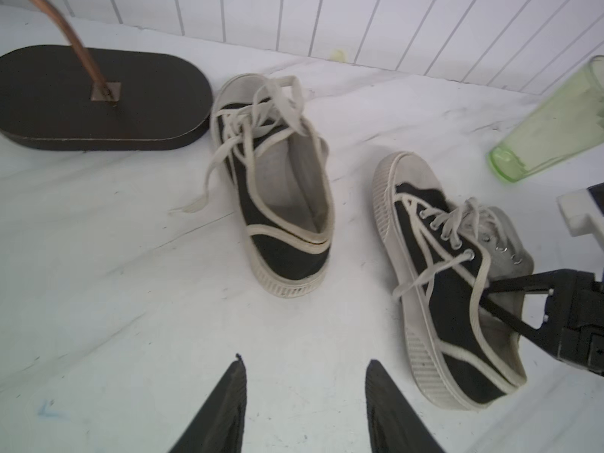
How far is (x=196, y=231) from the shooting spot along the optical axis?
0.254 m

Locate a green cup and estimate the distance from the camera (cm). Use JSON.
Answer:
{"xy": [568, 125], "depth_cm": 29.5}

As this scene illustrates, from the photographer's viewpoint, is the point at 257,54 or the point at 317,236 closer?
the point at 317,236

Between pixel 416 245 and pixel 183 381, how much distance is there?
0.780 ft

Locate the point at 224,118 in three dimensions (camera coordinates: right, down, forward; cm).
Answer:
(-7.9, -10.4, 26.0)

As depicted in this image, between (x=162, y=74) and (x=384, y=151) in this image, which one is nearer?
(x=162, y=74)

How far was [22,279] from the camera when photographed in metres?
0.208

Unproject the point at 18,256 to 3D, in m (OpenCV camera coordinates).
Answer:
(-0.243, 0.024, 0.213)

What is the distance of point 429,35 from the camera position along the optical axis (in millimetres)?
402

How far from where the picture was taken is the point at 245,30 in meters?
0.366

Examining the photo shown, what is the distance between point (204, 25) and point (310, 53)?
158 mm

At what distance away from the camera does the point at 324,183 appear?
0.722ft

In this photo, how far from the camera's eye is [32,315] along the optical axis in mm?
202

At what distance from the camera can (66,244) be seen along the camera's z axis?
0.224 meters

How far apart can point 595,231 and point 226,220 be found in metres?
0.318

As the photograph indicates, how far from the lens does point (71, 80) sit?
10.26 inches

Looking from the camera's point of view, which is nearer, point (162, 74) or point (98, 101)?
point (98, 101)

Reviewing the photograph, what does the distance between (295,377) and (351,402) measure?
2.22 inches
